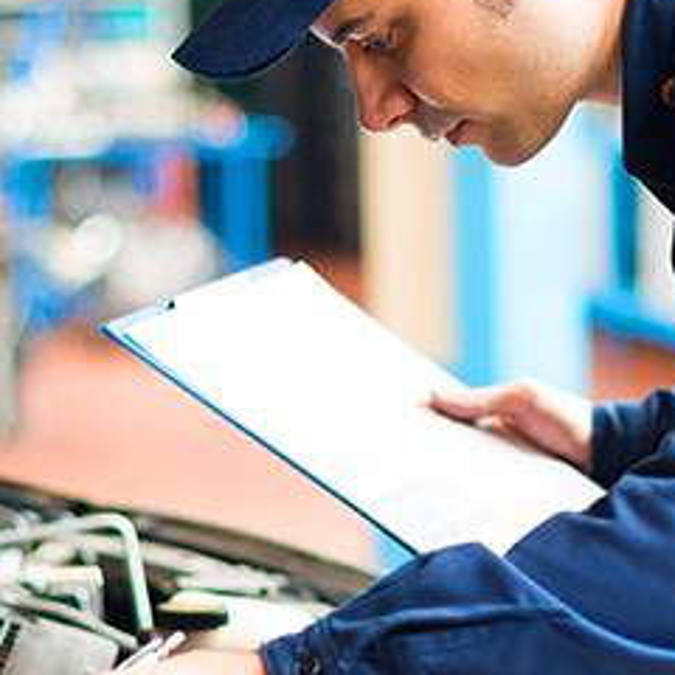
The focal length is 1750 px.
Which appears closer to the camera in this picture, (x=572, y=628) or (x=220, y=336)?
(x=572, y=628)

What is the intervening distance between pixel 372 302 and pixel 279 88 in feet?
35.4

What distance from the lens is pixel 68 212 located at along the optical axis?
10383mm

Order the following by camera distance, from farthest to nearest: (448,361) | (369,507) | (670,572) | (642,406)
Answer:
(448,361) → (642,406) → (369,507) → (670,572)

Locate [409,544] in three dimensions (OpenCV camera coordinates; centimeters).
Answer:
(5, 15, 128)

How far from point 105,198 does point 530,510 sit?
937cm

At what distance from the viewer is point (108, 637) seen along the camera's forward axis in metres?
1.47

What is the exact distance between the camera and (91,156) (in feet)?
33.4

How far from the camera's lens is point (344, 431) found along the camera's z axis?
141 cm

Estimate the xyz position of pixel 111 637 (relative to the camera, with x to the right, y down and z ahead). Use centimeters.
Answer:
(-19, 25, 147)

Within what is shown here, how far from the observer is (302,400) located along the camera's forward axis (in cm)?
142

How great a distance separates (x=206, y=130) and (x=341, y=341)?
31.1ft

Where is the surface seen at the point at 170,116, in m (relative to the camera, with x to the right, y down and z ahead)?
(-1.03, -1.36, 11.09)

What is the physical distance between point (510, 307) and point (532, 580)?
3016 millimetres

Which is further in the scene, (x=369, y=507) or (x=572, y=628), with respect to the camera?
(x=369, y=507)

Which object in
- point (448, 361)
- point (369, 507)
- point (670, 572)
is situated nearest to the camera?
point (670, 572)

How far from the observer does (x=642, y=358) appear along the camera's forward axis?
315 inches

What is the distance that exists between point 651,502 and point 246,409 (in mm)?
487

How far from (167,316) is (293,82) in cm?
1376

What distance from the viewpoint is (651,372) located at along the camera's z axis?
25.0 feet

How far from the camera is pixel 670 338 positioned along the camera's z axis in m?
7.46

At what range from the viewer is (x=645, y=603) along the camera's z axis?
91cm
